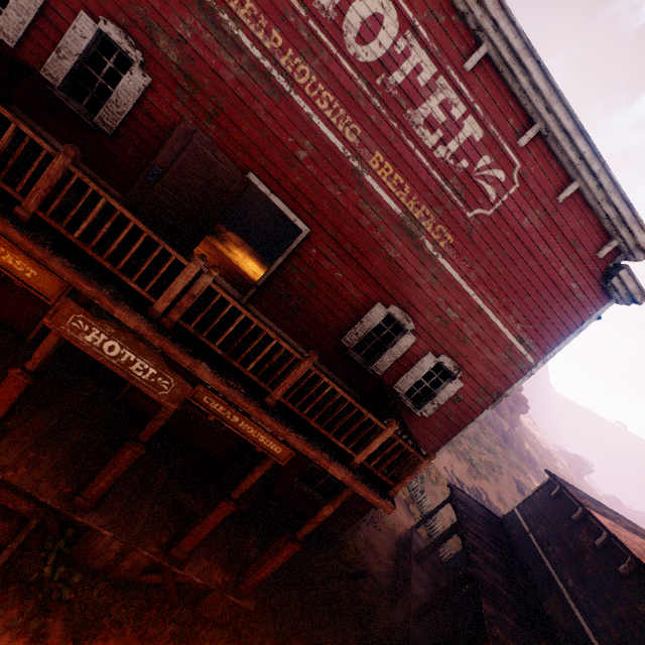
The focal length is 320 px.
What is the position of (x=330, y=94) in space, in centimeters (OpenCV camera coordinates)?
(16, -470, 664)

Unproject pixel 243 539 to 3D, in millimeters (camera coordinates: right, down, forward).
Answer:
(-1888, 5182, 7695)

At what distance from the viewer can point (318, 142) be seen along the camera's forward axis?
22.6 feet

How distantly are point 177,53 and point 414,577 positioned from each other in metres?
16.8

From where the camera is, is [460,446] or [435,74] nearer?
[435,74]

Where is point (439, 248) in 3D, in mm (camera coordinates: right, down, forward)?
(2837, -1790, 7793)

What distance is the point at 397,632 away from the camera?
32.9ft

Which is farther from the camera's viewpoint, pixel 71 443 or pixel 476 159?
pixel 476 159

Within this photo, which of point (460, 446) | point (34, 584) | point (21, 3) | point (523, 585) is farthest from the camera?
point (460, 446)

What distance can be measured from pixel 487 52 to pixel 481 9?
72 centimetres

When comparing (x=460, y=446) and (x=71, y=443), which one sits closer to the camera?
(x=71, y=443)

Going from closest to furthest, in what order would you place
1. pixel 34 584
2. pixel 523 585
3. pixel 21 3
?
pixel 34 584
pixel 21 3
pixel 523 585

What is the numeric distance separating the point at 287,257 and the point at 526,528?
538 inches

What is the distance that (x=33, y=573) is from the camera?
209 inches

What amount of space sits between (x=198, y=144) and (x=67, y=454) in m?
6.37

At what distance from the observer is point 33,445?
5.91 m

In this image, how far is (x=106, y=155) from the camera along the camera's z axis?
659 centimetres

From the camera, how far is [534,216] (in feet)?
25.5

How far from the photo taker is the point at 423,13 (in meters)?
6.37

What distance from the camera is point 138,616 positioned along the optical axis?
19.6 ft

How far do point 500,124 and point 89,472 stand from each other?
11.2 meters

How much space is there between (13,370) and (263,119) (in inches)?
247

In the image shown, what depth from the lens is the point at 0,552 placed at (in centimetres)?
496
